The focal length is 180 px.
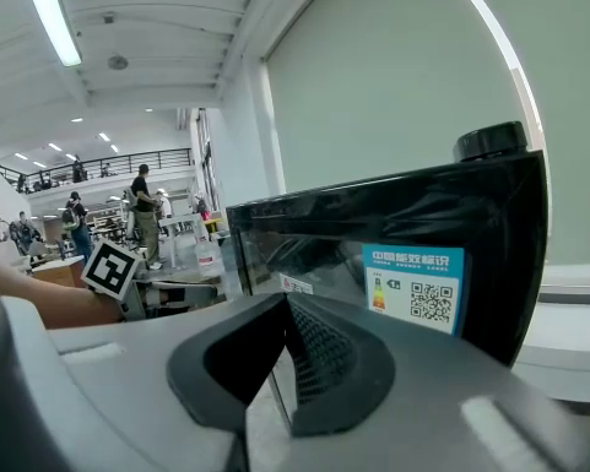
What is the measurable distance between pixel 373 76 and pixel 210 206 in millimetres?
3837

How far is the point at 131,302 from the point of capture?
208 mm

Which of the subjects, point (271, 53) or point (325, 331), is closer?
point (325, 331)

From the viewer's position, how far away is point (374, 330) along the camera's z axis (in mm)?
72

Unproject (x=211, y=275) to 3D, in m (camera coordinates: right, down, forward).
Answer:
(-1.072, 0.533, 2.304)

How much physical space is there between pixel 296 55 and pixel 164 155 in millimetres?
3873

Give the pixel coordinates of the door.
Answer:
(390,250)

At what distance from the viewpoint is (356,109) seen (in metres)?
1.04

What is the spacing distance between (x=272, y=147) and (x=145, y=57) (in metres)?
2.11

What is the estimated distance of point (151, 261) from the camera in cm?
270.6

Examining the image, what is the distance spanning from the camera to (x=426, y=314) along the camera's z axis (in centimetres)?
12.7

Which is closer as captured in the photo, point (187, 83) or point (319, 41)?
point (319, 41)

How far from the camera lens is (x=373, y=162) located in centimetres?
108.7

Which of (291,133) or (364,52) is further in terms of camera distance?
(291,133)

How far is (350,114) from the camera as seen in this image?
1.09 meters

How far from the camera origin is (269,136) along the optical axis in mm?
1731

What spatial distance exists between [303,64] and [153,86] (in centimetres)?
243.5

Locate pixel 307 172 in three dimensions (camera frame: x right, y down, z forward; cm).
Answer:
(11.2, -56.5, 158.1)
